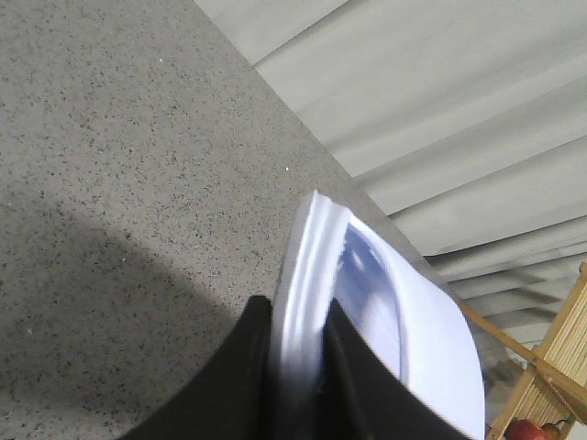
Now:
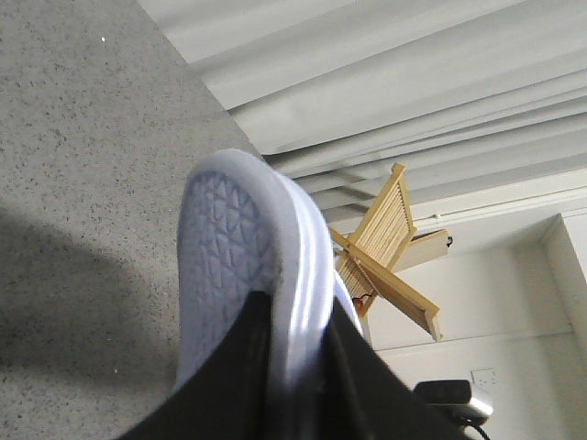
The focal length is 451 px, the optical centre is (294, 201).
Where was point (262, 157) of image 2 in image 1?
[424, 258]
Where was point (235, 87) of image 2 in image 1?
[396, 194]
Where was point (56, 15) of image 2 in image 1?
[254, 155]
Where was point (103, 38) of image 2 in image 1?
[287, 168]
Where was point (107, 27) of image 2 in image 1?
[290, 158]
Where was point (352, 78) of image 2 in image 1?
[521, 176]
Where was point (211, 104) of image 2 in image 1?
[373, 212]
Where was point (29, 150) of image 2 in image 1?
[236, 270]
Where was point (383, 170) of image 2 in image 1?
[568, 270]
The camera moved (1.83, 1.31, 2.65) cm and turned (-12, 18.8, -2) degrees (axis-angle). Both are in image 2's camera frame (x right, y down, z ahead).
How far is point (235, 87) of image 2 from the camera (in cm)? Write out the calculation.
In image 1: (396, 194)
Lens distortion: small
With the camera's turn undone = (396, 194) rotated by (12, -18.8, 2) degrees = (248, 99)
Disparity in x = 248 - 235 = 13 px
Pixels from centre = 248 - 294 = -46 px
Depth = (focal length * move right - pixels from centre * move ahead) / disparity = (451 * 1.83 - (-46) * 2.65) / 13 = (825.33 - (-121.9)) / 13 = 947.23 / 13 = 72.9 cm
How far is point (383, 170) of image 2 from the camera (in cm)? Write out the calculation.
In image 1: (568, 270)
Lens distortion: small
With the camera's turn undone = (568, 270) rotated by (12, -18.8, 2) degrees = (391, 177)
Disparity in x = 391 - 383 = 8 px, too small to triangulate
Depth ≈ 109.7 cm
